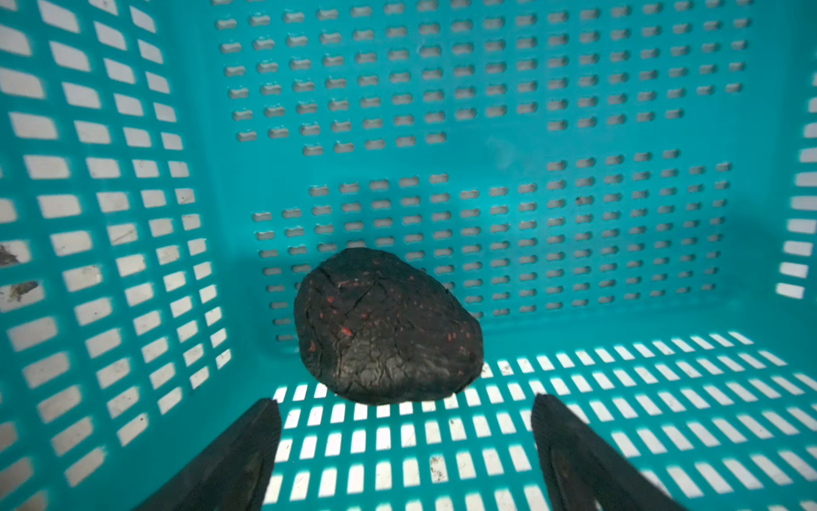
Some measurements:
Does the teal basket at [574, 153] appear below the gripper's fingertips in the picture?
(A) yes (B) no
B
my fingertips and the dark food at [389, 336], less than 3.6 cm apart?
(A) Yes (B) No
A
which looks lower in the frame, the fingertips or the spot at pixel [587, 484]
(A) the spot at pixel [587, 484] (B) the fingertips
A
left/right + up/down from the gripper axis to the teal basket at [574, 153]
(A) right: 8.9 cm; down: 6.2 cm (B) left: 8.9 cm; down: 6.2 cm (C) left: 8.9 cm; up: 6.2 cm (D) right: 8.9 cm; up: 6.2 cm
D
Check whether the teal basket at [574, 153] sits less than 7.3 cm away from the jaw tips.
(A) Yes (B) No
B
